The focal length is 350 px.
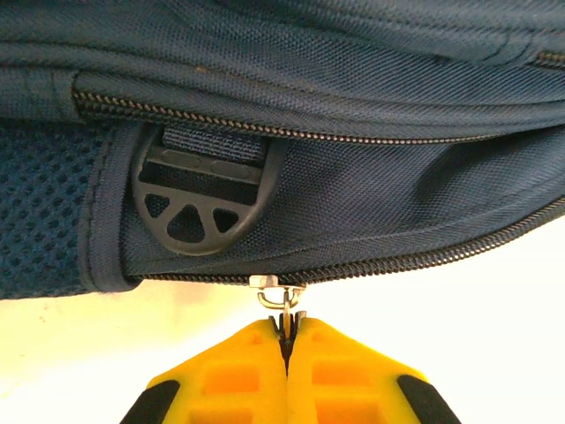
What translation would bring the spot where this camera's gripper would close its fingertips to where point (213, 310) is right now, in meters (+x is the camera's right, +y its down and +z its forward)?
(-0.028, 0.003, 0.039)

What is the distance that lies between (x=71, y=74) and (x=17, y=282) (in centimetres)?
5.7

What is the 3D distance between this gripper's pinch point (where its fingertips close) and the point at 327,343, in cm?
2.0

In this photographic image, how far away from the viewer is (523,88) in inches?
3.48

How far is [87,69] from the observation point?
7.5 cm

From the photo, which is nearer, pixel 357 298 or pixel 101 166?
pixel 101 166

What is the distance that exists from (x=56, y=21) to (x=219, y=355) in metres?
0.078

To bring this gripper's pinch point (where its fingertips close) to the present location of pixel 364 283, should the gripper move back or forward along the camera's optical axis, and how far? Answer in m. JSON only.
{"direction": "forward", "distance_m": 0.045}

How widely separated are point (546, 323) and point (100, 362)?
0.184m

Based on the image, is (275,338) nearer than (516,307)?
Yes

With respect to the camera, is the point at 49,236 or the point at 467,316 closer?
the point at 49,236

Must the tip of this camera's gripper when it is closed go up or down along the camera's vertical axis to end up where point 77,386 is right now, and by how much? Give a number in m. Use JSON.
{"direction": "down", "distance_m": 0.030}

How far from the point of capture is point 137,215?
0.093 metres

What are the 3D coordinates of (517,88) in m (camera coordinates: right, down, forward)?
(0.060, -0.032, 0.088)

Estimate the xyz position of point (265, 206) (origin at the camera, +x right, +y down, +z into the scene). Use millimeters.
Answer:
(-5, -1, 90)

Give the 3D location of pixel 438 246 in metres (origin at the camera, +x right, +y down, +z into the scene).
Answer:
(0.045, 0.010, 0.100)

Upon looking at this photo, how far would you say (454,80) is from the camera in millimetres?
85

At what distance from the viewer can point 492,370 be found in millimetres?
147

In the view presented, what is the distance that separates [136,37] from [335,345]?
79 millimetres

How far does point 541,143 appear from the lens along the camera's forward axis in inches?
3.97

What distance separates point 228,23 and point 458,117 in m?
0.061

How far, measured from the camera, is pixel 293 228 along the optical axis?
96 mm

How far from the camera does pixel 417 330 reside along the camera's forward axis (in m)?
0.143

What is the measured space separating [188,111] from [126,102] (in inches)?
0.55

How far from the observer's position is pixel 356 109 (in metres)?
0.081
